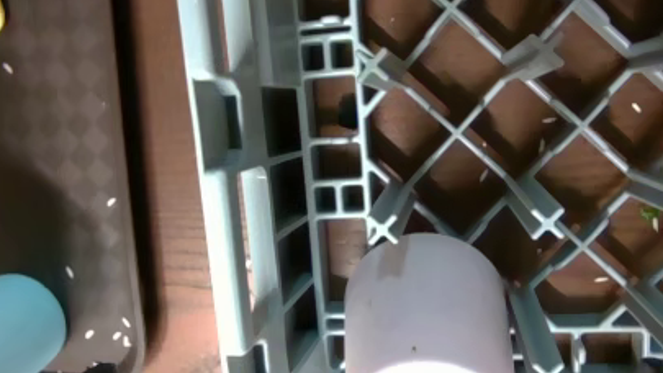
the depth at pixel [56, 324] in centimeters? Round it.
30 cm
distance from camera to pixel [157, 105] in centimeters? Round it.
29 cm
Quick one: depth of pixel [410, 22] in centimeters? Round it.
24 cm
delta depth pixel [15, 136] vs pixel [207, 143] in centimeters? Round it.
12 cm
